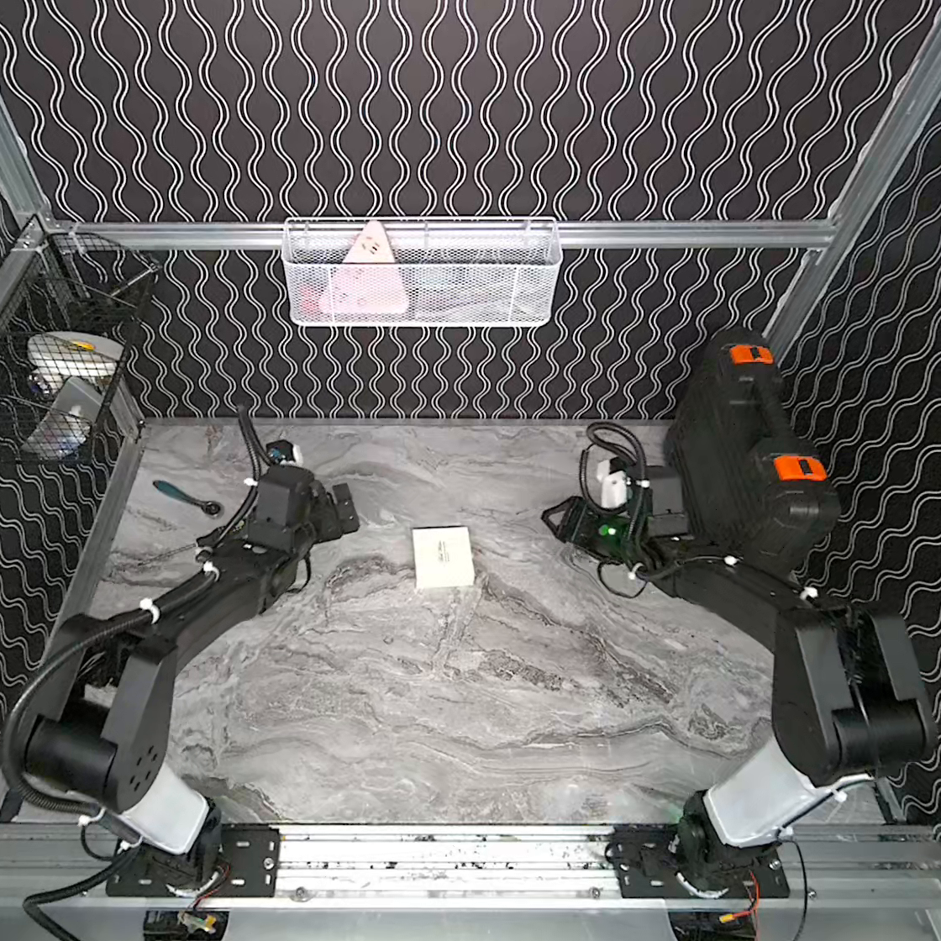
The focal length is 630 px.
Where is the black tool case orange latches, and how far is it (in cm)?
(759, 491), 81.4 cm
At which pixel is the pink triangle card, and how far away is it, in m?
(370, 279), 0.879 m
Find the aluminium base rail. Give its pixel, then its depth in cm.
(11, 869), 77.1 cm
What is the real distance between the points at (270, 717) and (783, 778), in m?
0.616
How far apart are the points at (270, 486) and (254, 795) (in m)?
0.417
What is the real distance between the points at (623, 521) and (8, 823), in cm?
89.0
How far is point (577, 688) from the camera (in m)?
0.902
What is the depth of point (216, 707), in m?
0.885
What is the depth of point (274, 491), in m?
0.702
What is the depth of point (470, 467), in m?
1.165
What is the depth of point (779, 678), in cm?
50.9
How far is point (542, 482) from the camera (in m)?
1.155
